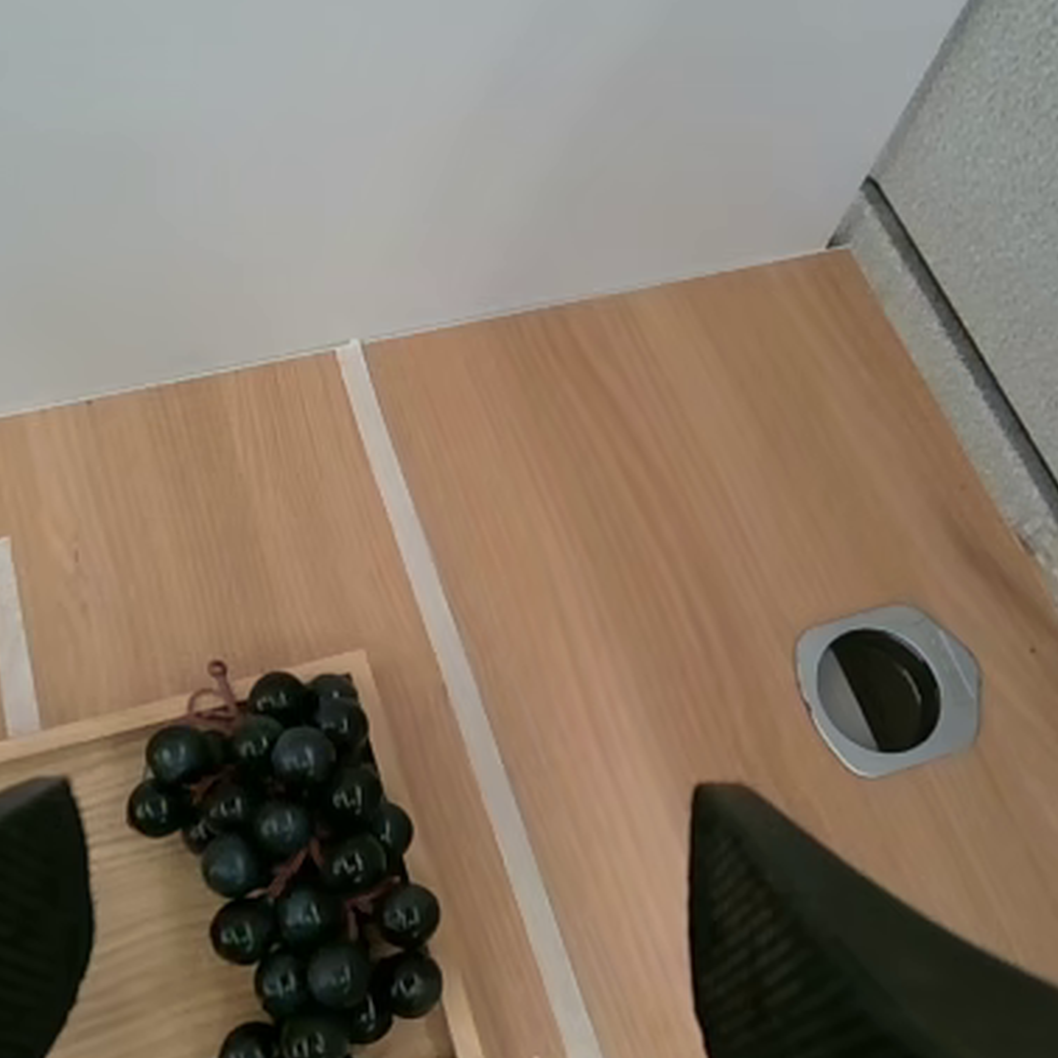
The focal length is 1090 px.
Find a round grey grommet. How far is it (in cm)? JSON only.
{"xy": [891, 687], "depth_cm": 47.1}
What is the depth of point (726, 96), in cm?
44.1
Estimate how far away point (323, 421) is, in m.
0.49
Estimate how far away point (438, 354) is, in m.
0.52
